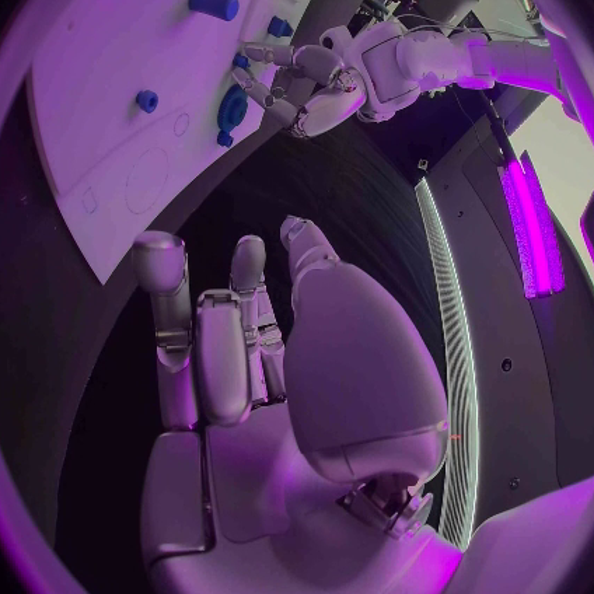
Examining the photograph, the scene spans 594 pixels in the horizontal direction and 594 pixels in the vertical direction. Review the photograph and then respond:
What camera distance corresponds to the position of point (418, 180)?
2.768 metres

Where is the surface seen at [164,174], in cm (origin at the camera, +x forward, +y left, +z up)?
(17.5, 15.9, 11.6)

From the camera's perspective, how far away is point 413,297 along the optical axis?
1482mm

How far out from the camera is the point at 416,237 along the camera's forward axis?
2027mm

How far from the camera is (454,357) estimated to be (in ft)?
4.672

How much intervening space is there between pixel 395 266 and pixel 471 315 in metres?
1.002

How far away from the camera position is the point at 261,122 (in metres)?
0.383

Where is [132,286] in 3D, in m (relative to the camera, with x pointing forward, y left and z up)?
(0.219, 0.246, 0.011)

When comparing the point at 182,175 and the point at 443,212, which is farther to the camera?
the point at 443,212

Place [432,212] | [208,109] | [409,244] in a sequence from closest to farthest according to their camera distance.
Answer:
1. [208,109]
2. [409,244]
3. [432,212]

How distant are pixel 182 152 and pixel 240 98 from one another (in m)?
0.102

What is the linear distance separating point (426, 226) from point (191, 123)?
3.140 m

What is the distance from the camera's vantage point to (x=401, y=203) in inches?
82.48

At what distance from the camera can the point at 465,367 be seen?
1288 mm

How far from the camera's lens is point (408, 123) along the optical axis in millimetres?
2117

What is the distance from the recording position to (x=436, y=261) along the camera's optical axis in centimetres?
205.9

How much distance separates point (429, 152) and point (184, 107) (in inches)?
146.34

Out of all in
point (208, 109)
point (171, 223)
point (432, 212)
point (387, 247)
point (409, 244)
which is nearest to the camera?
point (208, 109)

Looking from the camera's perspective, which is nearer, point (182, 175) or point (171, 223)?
point (182, 175)

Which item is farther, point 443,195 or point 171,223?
point 443,195

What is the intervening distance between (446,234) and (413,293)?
1228mm

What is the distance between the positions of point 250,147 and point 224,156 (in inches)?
5.10

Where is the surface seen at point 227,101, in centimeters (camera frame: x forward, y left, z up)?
(18.8, 9.4, 20.7)
